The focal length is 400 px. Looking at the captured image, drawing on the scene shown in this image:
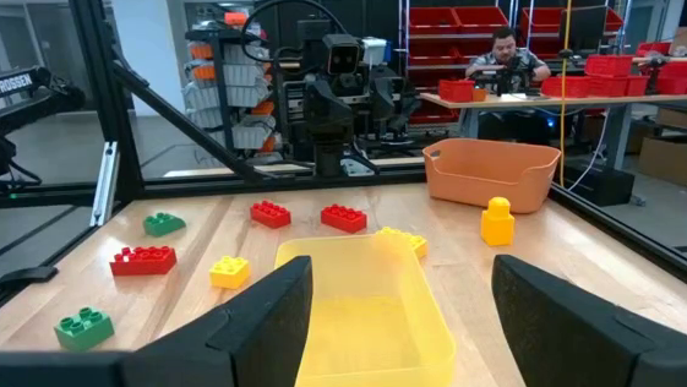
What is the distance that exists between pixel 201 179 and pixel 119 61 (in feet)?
0.765

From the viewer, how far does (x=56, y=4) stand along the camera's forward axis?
13.977ft

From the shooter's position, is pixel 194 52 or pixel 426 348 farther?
pixel 194 52

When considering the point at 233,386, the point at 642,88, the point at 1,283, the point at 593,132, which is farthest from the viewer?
the point at 593,132

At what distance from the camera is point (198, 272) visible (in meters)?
0.463

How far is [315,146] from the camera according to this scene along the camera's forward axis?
72.4 cm

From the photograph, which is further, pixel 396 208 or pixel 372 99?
pixel 396 208

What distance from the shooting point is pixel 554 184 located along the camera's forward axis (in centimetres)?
64.1

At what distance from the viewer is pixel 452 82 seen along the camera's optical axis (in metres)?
2.455

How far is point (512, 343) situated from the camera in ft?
0.298

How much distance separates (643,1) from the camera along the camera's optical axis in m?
4.280

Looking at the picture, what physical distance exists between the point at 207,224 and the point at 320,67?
0.289 meters

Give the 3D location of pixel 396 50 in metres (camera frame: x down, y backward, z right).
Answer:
(-1.355, -3.762, 0.507)

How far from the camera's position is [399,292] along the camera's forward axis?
1.299ft

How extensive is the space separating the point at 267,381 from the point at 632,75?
125.44 inches

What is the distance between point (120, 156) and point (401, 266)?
0.546m

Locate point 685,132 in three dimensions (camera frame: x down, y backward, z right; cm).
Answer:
(-49.2, -303.6, 276.5)

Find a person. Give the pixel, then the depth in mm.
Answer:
(505, 54), 2625 mm
